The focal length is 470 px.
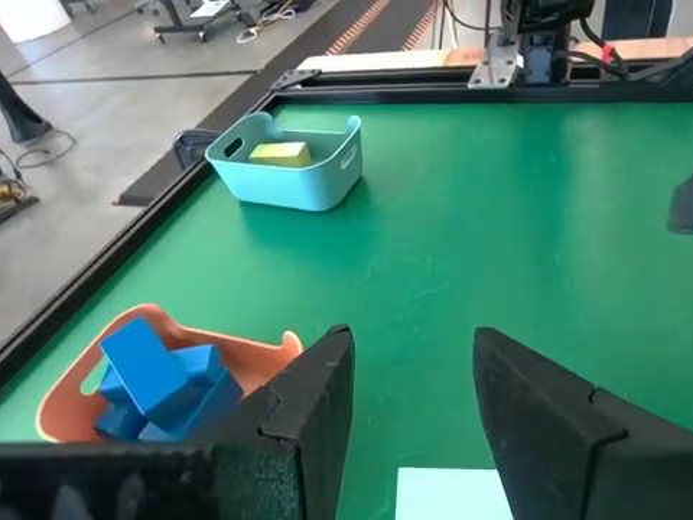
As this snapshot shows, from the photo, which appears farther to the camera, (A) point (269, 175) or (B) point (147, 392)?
(A) point (269, 175)

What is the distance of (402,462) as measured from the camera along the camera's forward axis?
0.272m

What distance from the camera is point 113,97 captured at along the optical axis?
11.607 ft

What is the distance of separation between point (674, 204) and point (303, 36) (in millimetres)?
3783

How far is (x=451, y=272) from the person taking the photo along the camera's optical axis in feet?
1.229

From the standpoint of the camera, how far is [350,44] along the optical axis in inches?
127.10

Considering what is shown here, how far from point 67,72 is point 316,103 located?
452.1cm

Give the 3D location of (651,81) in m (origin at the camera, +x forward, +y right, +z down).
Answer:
(0.479, 0.326, -0.191)

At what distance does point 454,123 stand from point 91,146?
301.2 centimetres

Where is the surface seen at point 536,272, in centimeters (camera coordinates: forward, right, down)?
(35.4, 14.7, 0.9)

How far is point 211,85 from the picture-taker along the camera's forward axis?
3.256 meters

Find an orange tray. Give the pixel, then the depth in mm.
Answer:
(70, 405), 305 mm

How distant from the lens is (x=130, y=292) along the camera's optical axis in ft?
1.481

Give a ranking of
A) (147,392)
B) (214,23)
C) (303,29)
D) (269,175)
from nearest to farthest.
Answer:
(147,392)
(269,175)
(303,29)
(214,23)

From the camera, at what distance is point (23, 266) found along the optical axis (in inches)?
85.02

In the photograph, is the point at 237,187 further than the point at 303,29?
No

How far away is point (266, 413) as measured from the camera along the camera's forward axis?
0.066 m

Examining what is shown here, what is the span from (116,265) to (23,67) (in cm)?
528.3
